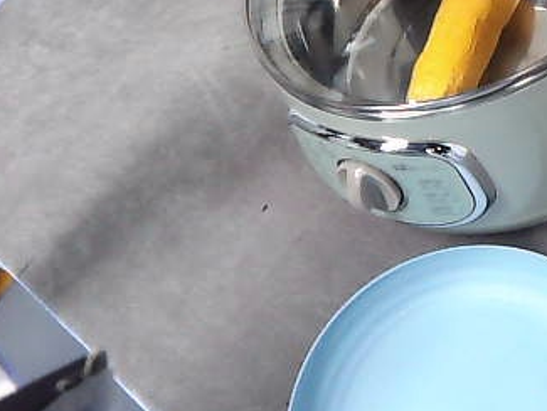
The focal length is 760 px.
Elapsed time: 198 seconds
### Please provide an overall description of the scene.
A pale green pot-like appliance with a control knob stands on a grey surface, with an elongated yellow object inside it. A round light blue dish lies in front of the appliance. Part of a bluish-grey object with a dark piece on it is visible at the lower left.

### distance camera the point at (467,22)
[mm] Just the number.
431

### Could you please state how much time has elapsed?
198 seconds

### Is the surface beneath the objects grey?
Yes, it is grey.

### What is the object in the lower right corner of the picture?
It is a round, light blue plate or shallow dish.

